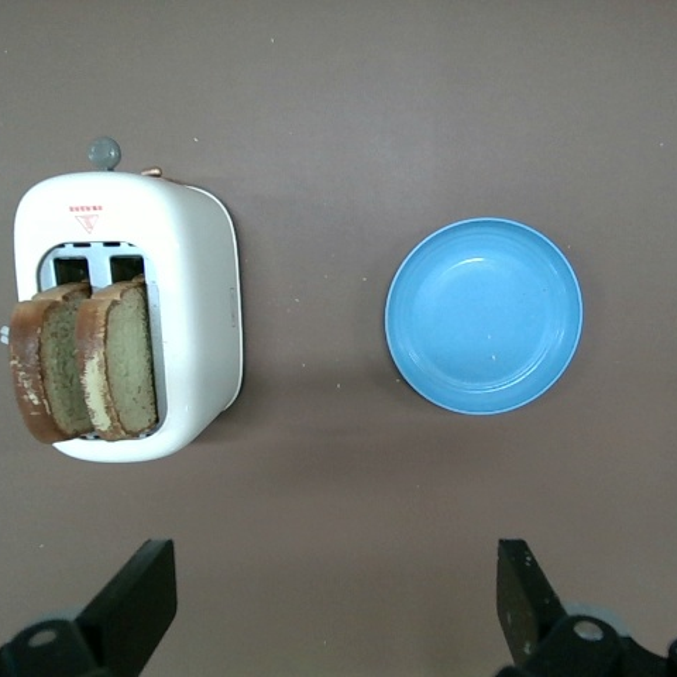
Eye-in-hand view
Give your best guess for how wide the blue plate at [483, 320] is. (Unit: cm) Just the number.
19.8
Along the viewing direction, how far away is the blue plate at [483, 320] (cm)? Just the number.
56.4
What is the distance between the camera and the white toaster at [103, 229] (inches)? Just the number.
15.5
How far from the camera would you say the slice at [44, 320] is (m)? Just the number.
0.352
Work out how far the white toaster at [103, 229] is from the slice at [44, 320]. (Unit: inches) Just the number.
3.2
